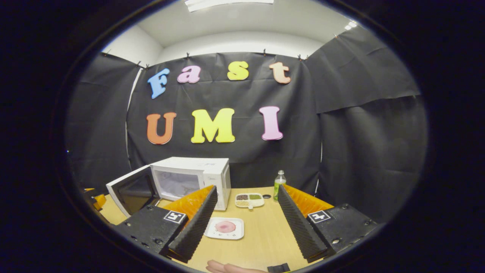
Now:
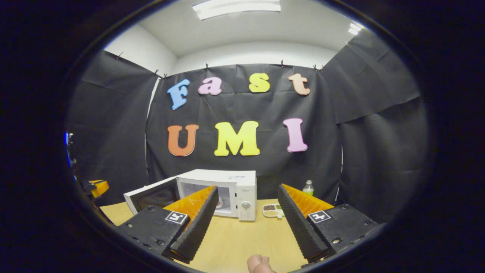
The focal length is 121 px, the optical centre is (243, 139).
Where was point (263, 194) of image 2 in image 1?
[237, 183]
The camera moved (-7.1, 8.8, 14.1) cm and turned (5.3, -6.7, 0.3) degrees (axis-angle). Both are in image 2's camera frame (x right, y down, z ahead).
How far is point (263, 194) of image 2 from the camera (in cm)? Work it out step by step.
Same point in image 1: (237, 183)
Lens distortion: too large to triangulate
Estimated depth ≈ 70.2 cm
